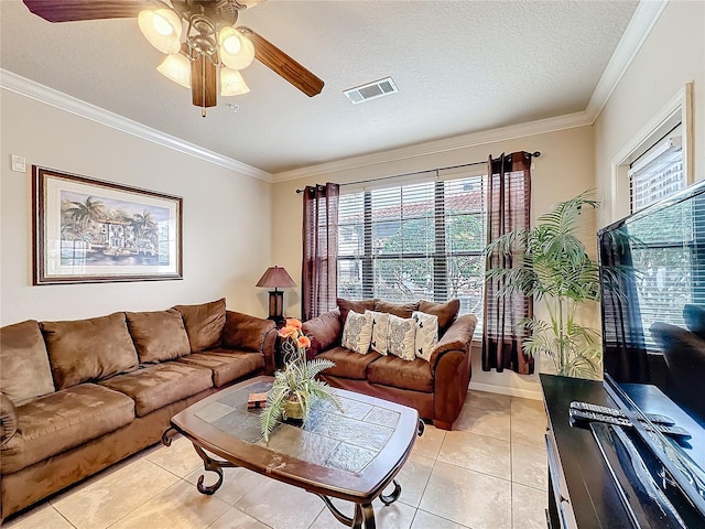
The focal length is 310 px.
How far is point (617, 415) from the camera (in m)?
1.17
